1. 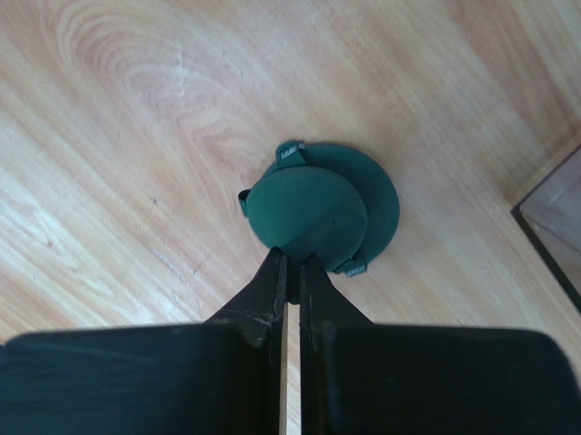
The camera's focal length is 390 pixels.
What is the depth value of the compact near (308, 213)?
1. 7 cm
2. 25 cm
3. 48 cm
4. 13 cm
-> 4.
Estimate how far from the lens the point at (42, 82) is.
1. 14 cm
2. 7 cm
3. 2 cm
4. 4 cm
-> 1.
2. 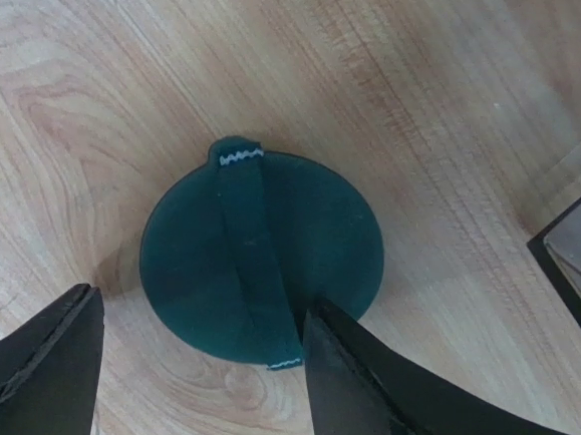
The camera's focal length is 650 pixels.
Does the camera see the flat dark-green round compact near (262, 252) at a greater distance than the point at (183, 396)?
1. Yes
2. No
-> 2.
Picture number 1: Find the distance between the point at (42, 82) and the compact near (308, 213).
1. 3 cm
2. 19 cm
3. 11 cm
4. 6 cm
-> 3.
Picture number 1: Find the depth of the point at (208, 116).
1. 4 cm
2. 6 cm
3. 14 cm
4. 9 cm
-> 3.
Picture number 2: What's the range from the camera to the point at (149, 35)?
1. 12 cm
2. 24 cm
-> 1.
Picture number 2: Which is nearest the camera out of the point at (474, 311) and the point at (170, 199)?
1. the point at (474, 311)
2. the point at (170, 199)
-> 2.
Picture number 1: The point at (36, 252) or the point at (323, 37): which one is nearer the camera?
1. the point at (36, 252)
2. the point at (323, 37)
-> 2.
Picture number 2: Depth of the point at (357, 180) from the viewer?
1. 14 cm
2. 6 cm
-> 1.
